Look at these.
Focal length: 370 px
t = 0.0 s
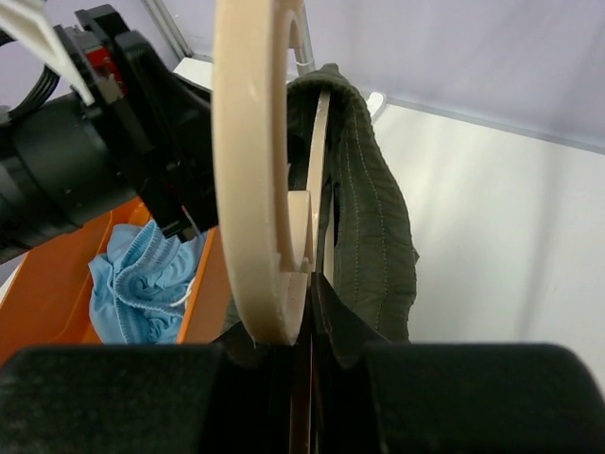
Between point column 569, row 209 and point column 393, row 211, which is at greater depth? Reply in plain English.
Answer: point column 569, row 209
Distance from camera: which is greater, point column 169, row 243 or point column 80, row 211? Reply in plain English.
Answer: Point column 169, row 243, it's more distant.
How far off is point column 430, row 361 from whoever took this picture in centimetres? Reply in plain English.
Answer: Somewhere near 3.3 cm.
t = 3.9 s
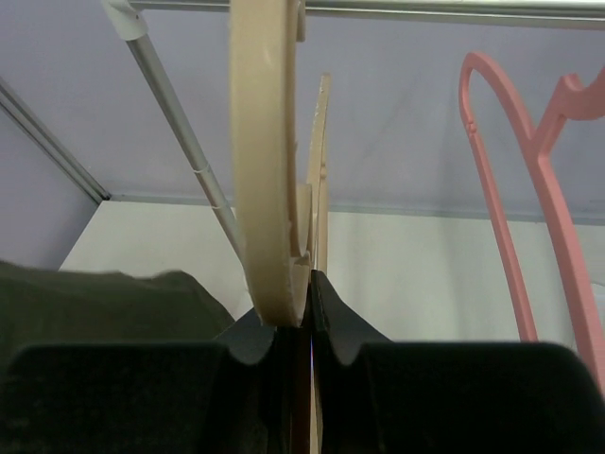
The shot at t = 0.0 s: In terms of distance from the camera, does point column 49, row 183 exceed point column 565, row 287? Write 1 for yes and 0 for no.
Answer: 0
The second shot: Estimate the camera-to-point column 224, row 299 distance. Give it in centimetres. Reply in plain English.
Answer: I'd say 70.8 cm.
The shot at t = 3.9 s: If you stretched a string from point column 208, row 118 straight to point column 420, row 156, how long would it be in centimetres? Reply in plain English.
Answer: It's about 38.5 cm.
